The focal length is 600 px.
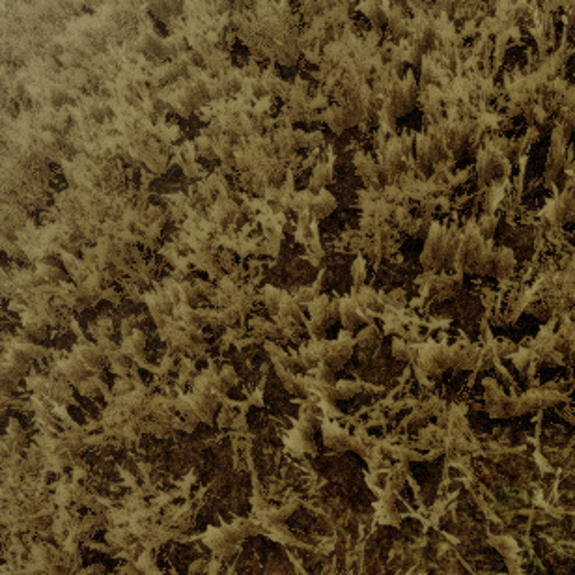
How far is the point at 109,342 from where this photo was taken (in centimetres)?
368

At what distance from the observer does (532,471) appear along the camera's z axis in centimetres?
304

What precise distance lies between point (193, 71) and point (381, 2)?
1486 mm

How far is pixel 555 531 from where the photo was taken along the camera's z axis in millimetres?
2904

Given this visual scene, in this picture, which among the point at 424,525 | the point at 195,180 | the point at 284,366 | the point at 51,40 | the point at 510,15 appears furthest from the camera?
the point at 51,40

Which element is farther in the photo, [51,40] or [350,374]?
[51,40]

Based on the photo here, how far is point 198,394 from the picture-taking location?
3.34 metres

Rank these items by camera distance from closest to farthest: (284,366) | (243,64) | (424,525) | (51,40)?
(424,525), (284,366), (243,64), (51,40)

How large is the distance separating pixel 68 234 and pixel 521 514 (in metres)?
3.22

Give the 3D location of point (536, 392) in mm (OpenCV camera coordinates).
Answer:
(1073, 462, 2821)

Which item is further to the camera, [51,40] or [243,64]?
[51,40]

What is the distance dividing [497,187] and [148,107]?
2.45 meters

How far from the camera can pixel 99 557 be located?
130 inches

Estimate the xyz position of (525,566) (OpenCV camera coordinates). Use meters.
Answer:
(1.04, 1.24, 2.86)

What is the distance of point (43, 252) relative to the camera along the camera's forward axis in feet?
13.7

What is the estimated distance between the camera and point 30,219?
15.0 feet

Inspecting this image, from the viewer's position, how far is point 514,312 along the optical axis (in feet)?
10.5

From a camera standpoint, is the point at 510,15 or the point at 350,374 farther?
the point at 510,15

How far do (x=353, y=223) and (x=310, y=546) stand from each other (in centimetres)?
194

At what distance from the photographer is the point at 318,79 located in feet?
13.7

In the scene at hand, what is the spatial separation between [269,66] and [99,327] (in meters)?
2.31

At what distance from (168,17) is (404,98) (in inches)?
99.4

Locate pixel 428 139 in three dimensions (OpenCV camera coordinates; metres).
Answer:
(0.81, -0.89, 3.69)
